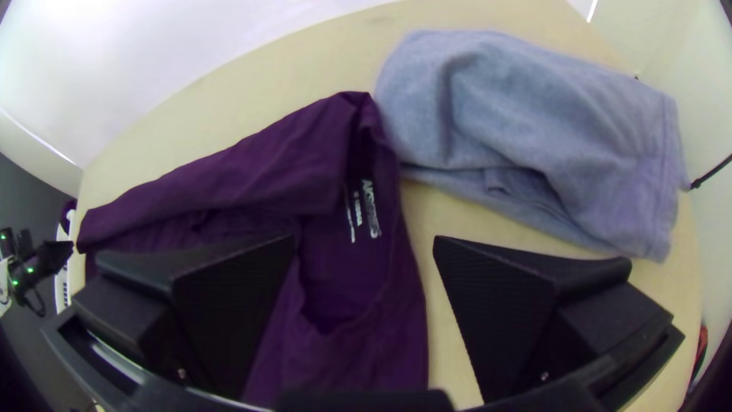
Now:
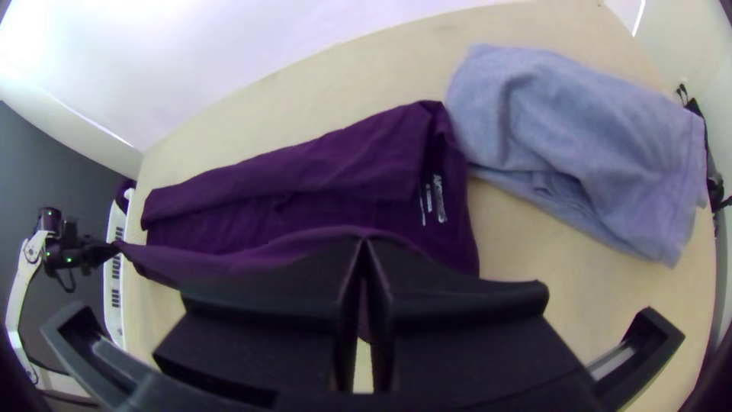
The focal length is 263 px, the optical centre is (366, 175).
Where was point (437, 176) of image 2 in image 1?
[367, 182]
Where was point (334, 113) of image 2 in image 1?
[255, 117]
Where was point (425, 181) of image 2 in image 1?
[353, 188]
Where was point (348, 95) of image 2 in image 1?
[270, 96]
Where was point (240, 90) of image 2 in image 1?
[169, 99]
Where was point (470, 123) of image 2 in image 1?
[403, 115]
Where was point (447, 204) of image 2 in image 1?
[380, 215]
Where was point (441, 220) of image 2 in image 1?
[374, 234]
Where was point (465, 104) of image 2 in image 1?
[397, 93]
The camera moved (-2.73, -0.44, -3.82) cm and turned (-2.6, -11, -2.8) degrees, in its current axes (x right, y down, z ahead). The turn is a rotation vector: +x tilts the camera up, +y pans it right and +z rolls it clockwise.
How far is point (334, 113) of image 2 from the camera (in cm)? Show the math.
Match in image 1: (255, 117)
Lens distortion: too large to triangulate
Estimated depth ≈ 33.0 cm
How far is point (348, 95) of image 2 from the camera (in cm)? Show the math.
Match in image 1: (270, 96)
Lens distortion: too large to triangulate
Estimated depth ≈ 33.2 cm
